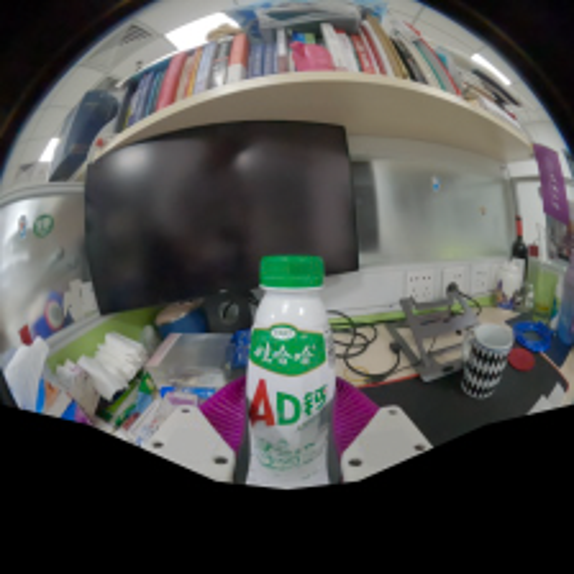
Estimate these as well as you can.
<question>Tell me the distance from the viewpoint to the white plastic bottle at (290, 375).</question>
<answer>9.6 centimeters.</answer>
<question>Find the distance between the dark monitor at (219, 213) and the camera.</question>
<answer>It's 36.4 centimeters away.</answer>
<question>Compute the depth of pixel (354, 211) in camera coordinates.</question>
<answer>Close to 43.0 centimeters.</answer>
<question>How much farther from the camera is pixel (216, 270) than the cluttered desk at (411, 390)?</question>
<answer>10.0 centimeters.</answer>
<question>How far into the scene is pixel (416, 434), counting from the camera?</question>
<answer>Its depth is about 6.4 centimeters.</answer>
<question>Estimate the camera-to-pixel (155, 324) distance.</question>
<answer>I'd say 50.9 centimeters.</answer>
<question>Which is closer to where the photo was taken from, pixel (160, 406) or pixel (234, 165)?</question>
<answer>Pixel (160, 406) is closest.</answer>
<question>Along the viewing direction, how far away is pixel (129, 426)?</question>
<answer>Looks like 22.1 centimeters.</answer>
